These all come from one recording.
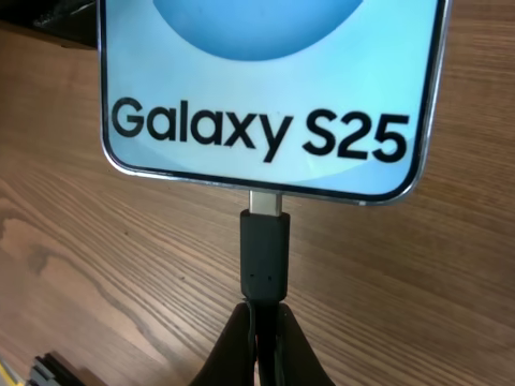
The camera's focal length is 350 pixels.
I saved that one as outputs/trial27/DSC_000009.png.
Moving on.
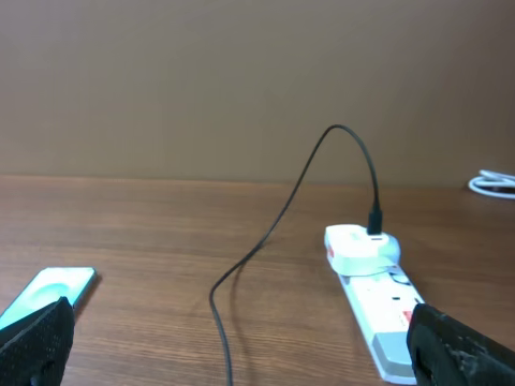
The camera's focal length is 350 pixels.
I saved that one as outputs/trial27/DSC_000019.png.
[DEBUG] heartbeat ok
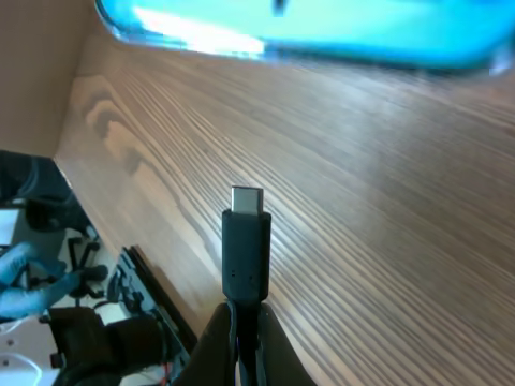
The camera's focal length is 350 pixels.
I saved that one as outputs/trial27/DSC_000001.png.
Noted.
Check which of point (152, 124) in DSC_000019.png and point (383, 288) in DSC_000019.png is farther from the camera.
point (152, 124) in DSC_000019.png
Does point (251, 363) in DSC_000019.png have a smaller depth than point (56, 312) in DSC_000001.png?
Yep.
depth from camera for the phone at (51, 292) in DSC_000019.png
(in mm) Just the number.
361
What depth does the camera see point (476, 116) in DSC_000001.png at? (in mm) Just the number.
243
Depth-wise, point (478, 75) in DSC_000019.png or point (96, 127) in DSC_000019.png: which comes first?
point (478, 75) in DSC_000019.png
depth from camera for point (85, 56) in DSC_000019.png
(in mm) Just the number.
576
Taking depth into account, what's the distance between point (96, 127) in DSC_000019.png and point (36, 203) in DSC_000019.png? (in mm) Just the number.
170
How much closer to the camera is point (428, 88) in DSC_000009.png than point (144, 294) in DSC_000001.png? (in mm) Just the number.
390
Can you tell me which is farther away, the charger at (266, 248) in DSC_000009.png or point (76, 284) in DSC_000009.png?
point (76, 284) in DSC_000009.png
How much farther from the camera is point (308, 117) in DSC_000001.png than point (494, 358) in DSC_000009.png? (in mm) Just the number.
76
